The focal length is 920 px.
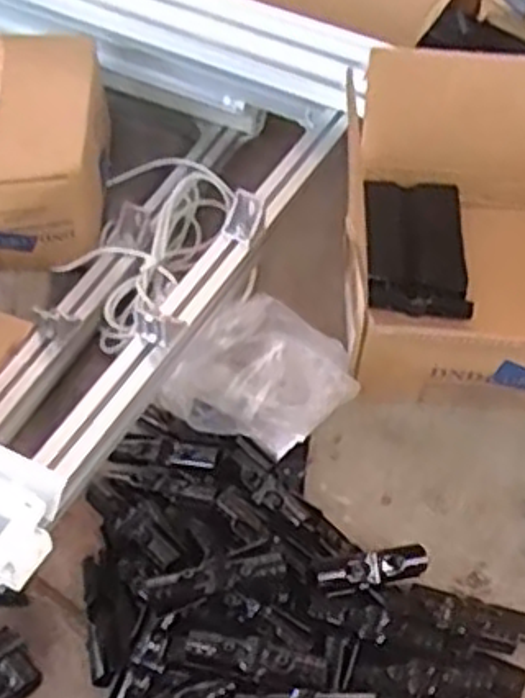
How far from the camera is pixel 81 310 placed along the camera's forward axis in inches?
44.32

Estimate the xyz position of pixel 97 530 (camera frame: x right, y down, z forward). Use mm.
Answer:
(-172, 190, 950)

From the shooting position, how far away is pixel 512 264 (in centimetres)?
114.0

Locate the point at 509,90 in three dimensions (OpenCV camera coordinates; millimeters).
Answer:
(314, -325, 1193)

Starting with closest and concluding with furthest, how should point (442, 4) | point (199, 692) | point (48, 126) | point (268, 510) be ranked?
point (199, 692), point (268, 510), point (48, 126), point (442, 4)

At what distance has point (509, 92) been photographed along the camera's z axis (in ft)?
3.918

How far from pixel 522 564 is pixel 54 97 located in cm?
84.1

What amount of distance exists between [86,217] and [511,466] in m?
0.611

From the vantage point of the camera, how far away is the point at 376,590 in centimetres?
89.3

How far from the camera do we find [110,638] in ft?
2.813

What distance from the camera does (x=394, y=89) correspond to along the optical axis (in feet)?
3.882

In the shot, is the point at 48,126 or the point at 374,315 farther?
the point at 48,126

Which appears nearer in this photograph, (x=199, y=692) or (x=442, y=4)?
(x=199, y=692)

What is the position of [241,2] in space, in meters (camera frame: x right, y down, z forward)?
(-0.032, -0.564, 1.582)

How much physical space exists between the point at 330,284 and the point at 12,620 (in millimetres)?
624

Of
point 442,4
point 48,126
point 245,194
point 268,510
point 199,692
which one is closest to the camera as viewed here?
point 199,692

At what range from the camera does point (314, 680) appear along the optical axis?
2.621 feet

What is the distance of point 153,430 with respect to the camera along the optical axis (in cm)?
102.9

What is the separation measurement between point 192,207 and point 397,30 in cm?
44.8

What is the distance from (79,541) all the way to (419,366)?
0.421 m

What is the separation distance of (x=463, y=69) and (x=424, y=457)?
496 mm

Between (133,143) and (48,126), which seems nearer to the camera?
(48,126)

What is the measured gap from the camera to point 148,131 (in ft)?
4.828
